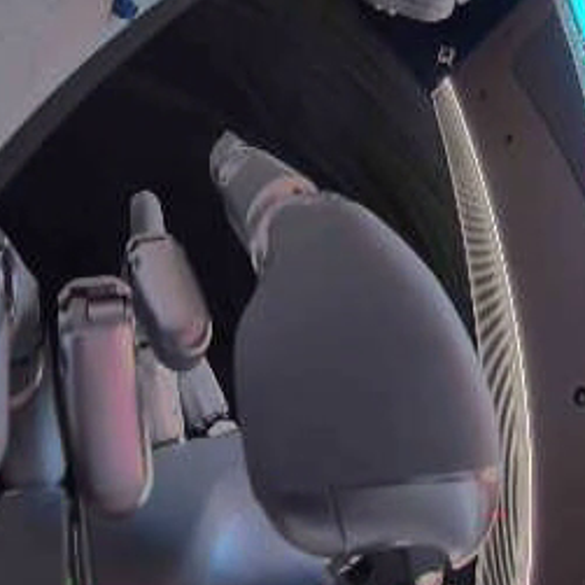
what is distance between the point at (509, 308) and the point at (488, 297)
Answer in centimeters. 11.8 centimeters
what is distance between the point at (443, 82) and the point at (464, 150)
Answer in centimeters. 76.6 centimeters
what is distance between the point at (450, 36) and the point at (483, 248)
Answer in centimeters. 163.6 centimeters
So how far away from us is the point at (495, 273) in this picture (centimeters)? The point at (495, 273) sits about 138.1 centimeters away.
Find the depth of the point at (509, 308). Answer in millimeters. Approximately 1266 millimeters.
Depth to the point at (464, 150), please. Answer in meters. 1.839 meters, roughly.
